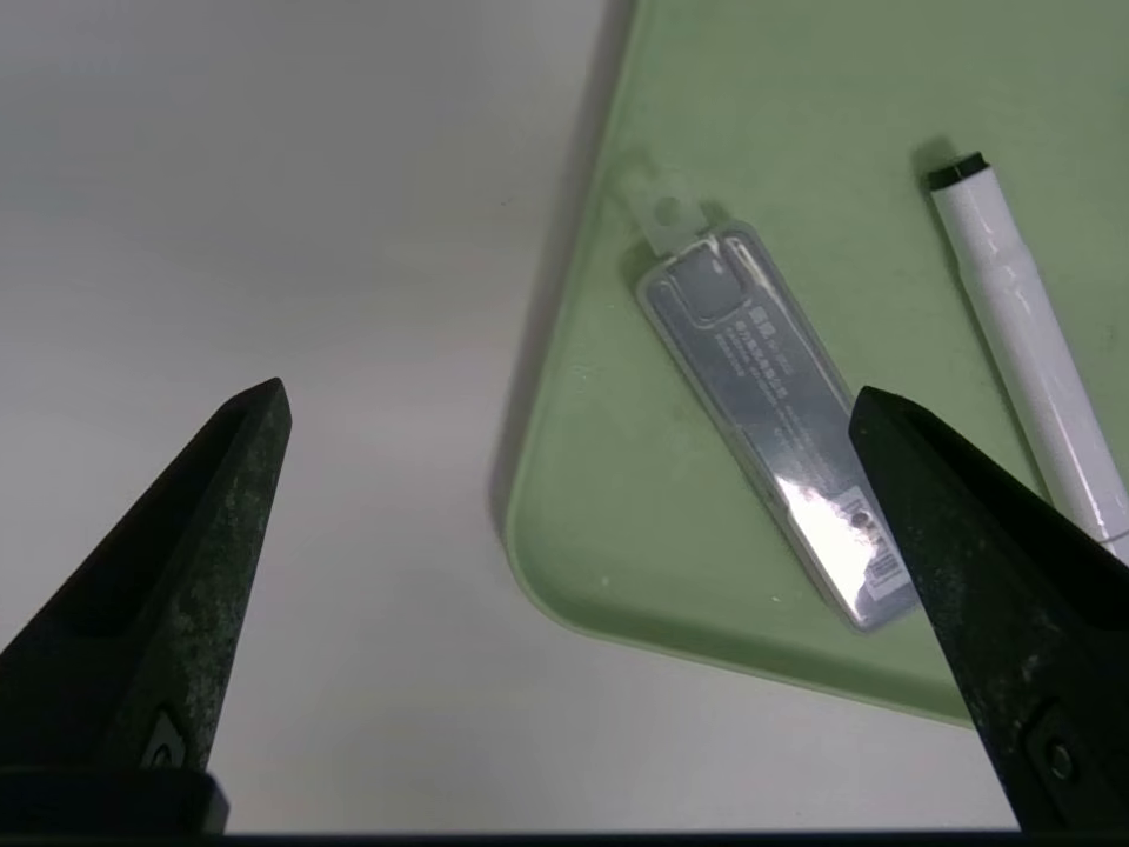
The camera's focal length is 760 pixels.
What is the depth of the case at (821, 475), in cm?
22.6
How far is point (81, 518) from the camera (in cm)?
24.2
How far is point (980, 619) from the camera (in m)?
0.088
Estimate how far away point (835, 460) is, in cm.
21.7
